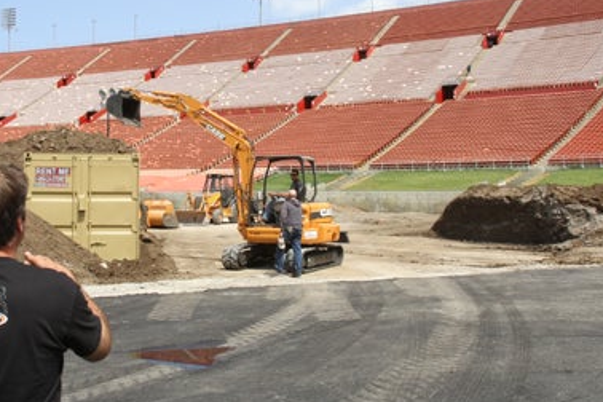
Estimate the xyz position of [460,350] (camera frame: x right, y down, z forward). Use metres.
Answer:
(1.65, 1.56, 8.60)

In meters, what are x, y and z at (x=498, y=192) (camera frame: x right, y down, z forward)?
(6.52, -0.31, 27.11)

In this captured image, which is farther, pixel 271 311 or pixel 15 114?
pixel 15 114

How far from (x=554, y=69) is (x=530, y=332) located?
45771 millimetres

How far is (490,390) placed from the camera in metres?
7.00

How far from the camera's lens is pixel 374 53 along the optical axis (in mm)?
63088

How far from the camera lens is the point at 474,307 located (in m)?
11.6

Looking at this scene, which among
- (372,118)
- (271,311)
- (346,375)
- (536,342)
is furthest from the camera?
(372,118)

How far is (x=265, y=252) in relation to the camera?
1880 cm

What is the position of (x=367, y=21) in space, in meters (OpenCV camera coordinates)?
(5.76, -15.69, 69.60)

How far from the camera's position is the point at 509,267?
18675mm

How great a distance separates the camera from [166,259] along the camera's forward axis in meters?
18.0

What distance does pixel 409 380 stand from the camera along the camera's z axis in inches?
289

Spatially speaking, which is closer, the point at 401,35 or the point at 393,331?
the point at 393,331

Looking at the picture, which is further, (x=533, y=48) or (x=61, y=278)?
(x=533, y=48)

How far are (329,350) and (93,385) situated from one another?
8.68 feet

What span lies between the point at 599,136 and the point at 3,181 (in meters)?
42.7

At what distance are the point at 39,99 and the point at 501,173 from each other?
43.5 meters

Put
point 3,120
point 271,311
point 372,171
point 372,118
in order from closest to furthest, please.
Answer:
point 271,311, point 372,171, point 372,118, point 3,120

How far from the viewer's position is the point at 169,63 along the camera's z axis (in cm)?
7033

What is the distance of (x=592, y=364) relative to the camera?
26.1ft

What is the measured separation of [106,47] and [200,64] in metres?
13.4

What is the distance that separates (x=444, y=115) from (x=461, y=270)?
109 feet
